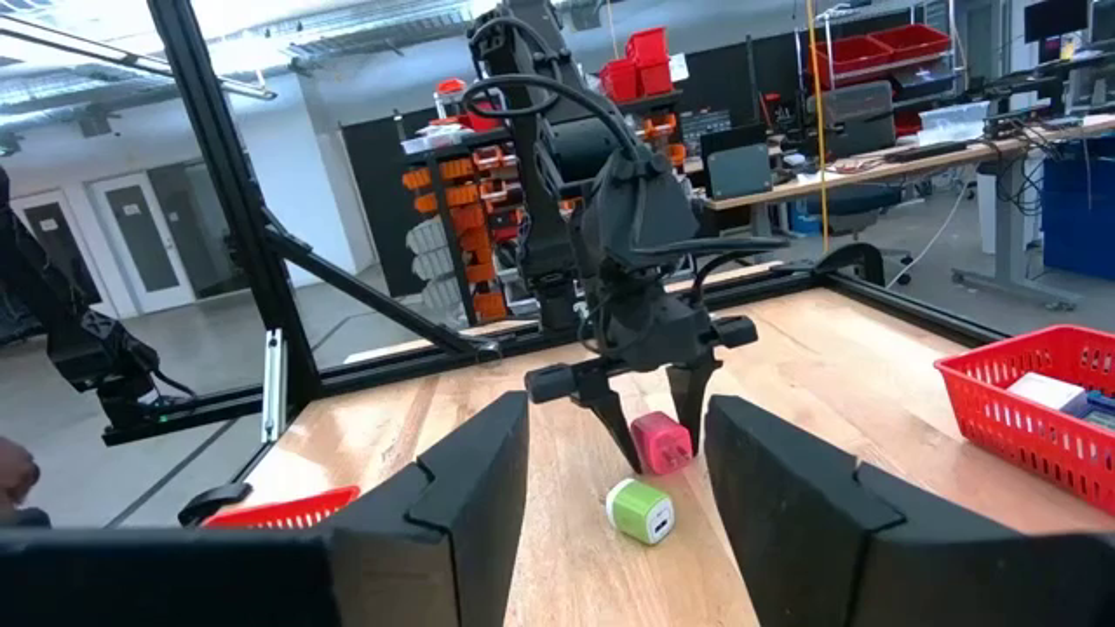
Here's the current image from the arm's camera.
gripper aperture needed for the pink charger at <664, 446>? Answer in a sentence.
In reality, the pink charger at <664, 446> is 3.9 cm wide.
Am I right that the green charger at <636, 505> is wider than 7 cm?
no
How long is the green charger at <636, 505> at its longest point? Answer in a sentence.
Physically, the green charger at <636, 505> is about 4.6 cm in length.
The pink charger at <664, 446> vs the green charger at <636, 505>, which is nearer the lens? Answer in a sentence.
When the pink charger at <664, 446> and the green charger at <636, 505> are compared by distance to the camera, the closer is the green charger.
